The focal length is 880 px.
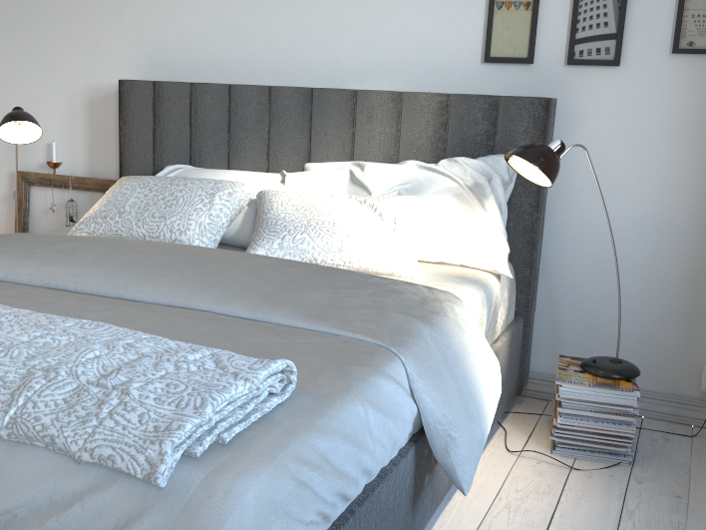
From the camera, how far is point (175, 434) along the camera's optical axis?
3.98 feet

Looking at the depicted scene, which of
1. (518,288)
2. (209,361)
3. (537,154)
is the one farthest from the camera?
(518,288)

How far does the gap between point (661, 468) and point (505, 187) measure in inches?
38.5

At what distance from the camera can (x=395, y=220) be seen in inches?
104

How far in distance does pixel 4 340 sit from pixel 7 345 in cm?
3

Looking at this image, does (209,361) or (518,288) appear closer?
(209,361)

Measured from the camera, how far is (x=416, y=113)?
10.00 ft

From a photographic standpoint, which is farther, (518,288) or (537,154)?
(518,288)

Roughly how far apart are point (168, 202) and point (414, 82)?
103cm

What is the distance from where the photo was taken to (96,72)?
12.1ft

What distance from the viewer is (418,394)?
183cm

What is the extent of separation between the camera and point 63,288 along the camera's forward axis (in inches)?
83.3

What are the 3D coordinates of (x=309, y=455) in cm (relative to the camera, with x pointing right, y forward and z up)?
(-7, 138, -30)

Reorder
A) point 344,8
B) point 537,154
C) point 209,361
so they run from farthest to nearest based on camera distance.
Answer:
point 344,8, point 537,154, point 209,361

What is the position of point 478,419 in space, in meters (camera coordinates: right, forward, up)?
(0.28, 1.96, -0.34)

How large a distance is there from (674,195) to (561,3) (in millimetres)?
729

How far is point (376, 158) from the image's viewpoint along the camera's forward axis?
3.12 metres

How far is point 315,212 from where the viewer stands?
263 cm

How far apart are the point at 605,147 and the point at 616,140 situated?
0.13ft

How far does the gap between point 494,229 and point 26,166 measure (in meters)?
2.23

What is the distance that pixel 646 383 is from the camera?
308 centimetres

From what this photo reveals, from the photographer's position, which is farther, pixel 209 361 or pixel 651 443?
pixel 651 443

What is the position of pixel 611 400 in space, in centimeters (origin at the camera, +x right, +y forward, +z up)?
(75, 261, -40)
